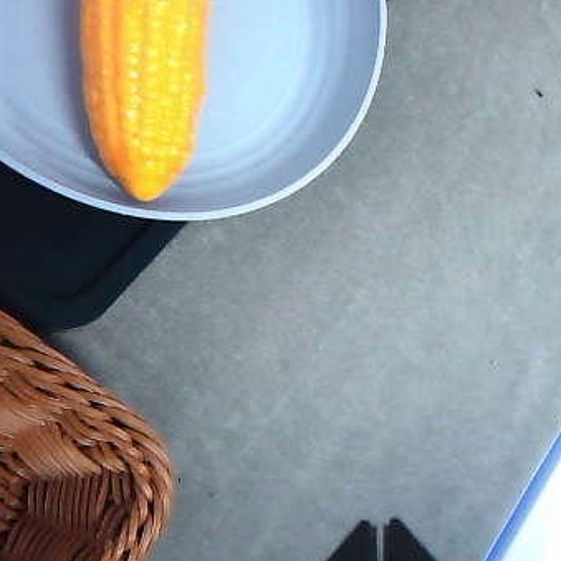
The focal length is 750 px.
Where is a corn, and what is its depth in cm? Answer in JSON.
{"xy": [146, 10], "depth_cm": 27.6}
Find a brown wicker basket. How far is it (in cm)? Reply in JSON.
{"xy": [7, 492], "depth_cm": 28.7}
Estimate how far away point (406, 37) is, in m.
0.384
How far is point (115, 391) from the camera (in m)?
0.315
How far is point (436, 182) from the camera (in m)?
0.389
